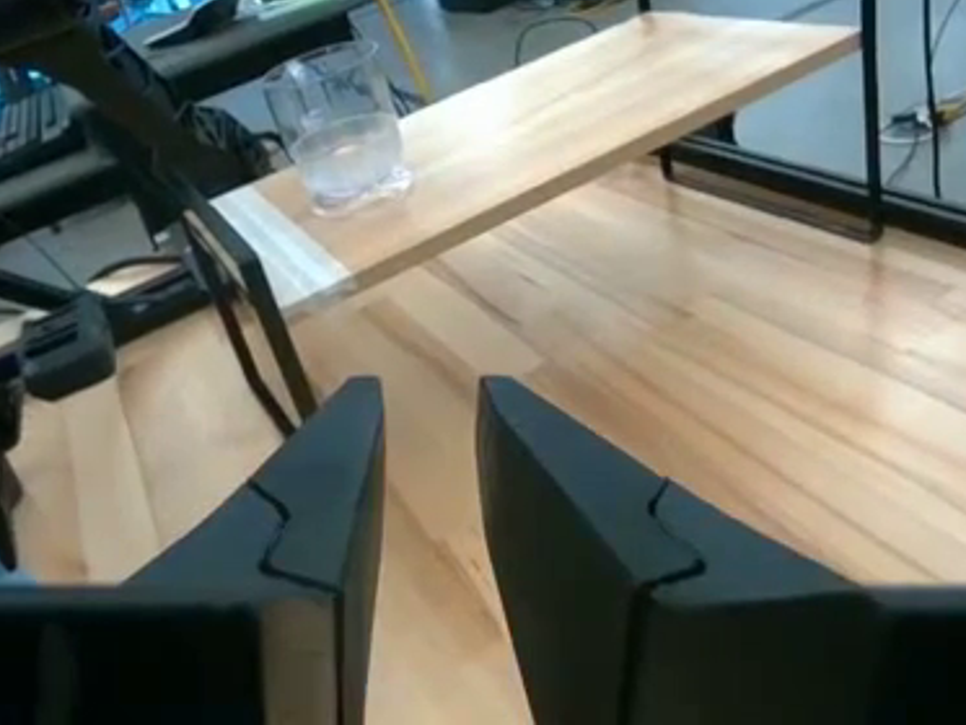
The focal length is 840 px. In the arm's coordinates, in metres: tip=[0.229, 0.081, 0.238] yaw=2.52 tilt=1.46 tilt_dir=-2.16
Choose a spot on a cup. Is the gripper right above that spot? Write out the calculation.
Cup: at (330, 86)
Where the gripper would land: below the picture
Error right in the picture ≈ -0.046 m
Error up in the picture ≈ 0.388 m
Picture right, in the arm's axes = (cos(yaw), sin(yaw)) = (cos(2.52), sin(2.52)) = (-0.813, 0.582)
Picture up, in the arm's axes = (-sin(yaw), cos(yaw)) = (-0.582, -0.813)
Move = error right × picture right + error up × picture up = -0.046 × (-0.813, 0.582) + 0.388 × (-0.582, -0.813) = (-0.188, -0.342) m
Target = tip + move = (0.229, 0.081) + (-0.188, -0.342) = (0.041, -0.261) m
Distance to move = √((-0.188)² + (-0.342)²) = 0.390 m
Lined up (within 0.02 m)? 0.390 ≥ 0.02, so no
